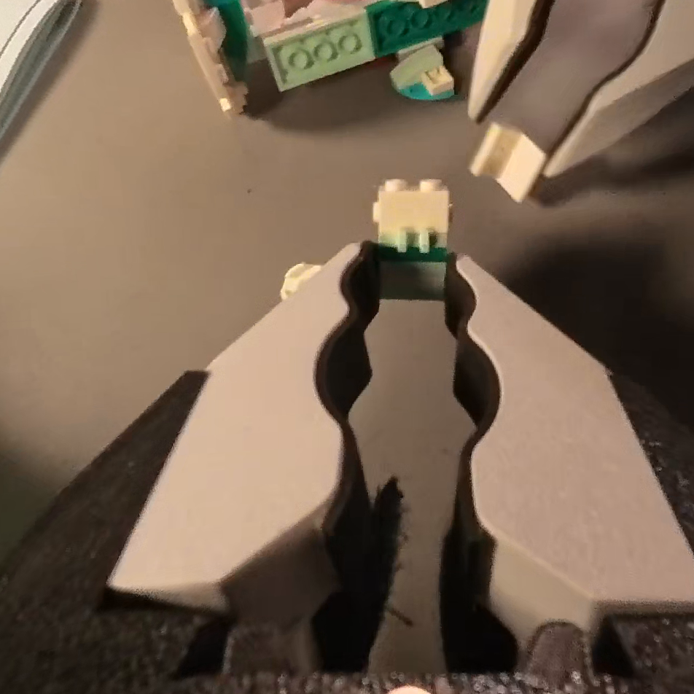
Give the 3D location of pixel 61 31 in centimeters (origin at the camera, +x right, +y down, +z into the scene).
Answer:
(-10.8, -12.3, 23.3)

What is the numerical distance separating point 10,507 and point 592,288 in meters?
0.177

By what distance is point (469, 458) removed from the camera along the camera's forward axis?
3.12 inches

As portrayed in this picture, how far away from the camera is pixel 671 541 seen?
0.220ft

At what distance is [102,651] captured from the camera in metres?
0.063

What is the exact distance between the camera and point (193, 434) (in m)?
0.087

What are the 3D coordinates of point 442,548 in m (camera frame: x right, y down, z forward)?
(0.026, 0.051, 0.151)

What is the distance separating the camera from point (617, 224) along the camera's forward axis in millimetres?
165

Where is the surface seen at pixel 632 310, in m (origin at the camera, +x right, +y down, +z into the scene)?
(0.081, -0.011, 0.157)

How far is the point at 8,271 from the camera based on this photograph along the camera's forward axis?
205mm

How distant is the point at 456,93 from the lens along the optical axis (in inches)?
7.42

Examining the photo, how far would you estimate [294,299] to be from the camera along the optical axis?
11.5 cm

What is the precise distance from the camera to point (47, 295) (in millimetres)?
199
